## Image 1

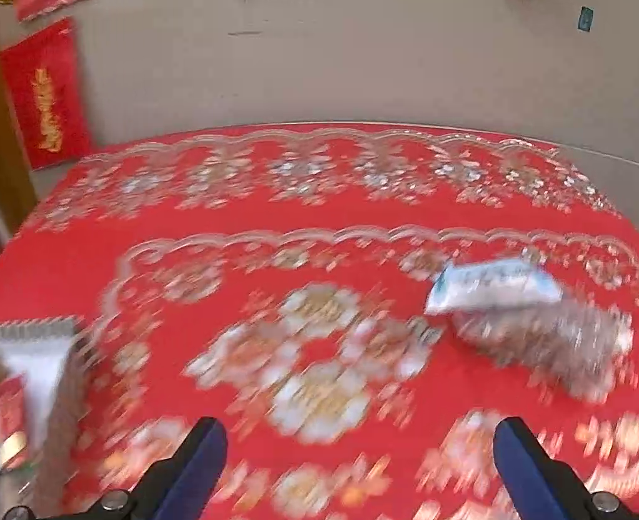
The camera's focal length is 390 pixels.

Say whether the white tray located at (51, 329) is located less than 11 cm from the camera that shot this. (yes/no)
no
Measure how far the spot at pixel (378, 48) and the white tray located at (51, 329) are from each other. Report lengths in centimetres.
55.1 cm
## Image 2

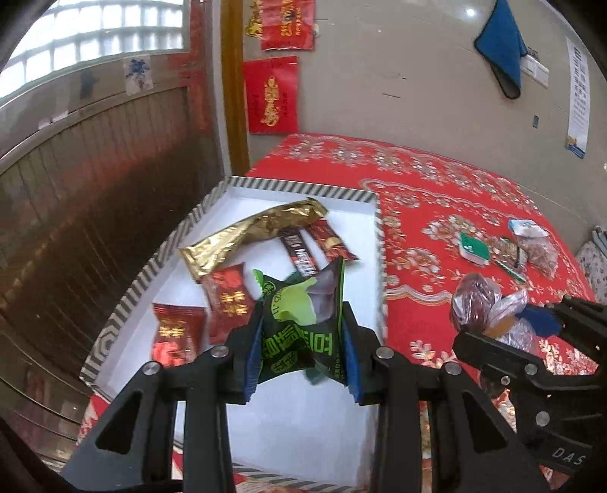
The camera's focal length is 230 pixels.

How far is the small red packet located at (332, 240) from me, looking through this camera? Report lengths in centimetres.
26.1 cm
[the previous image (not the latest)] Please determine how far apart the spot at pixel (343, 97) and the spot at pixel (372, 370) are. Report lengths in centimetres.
47.2 cm
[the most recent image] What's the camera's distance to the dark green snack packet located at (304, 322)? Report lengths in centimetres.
8.9 cm
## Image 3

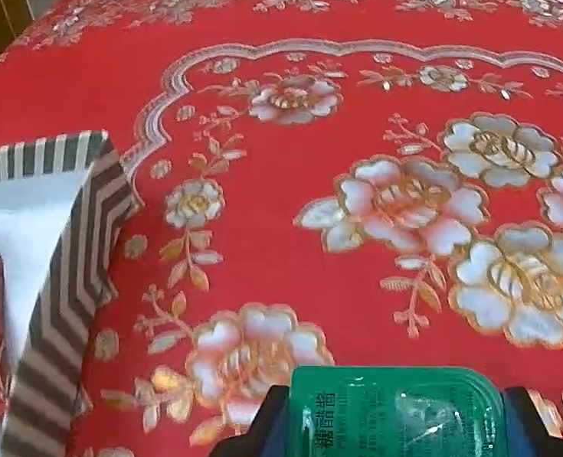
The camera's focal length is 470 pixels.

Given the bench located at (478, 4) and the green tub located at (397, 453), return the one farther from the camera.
the bench
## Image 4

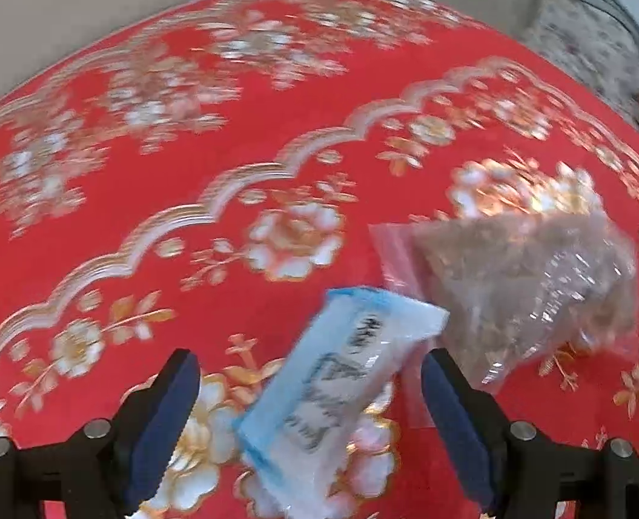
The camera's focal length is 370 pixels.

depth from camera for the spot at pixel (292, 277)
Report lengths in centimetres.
16.5 cm
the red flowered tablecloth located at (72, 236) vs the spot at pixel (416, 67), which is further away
the spot at pixel (416, 67)
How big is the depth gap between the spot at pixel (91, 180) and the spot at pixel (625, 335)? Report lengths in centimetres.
6.9 cm
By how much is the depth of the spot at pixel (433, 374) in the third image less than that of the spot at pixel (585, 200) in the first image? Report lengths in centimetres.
33.5 cm
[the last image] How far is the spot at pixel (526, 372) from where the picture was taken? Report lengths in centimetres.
14.2 cm
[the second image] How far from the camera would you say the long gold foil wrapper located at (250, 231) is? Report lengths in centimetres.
25.1 cm
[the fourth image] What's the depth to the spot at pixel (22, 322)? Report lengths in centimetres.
14.7 cm
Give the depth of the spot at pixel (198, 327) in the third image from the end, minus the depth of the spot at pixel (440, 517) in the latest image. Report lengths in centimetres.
6.3 cm
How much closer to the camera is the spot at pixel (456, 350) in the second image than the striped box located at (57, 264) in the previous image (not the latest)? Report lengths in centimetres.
4.9 cm
